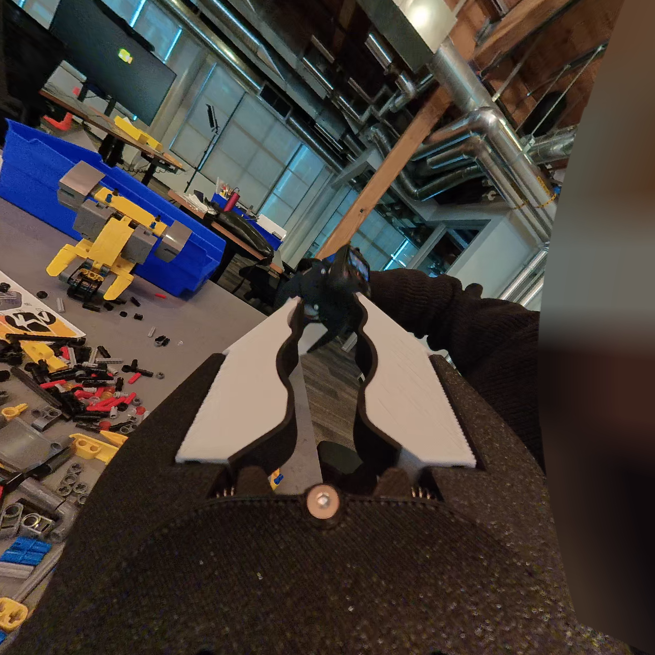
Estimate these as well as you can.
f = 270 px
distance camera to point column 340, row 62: 3.60m
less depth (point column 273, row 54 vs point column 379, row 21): point column 379, row 21
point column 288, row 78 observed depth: 4.29m
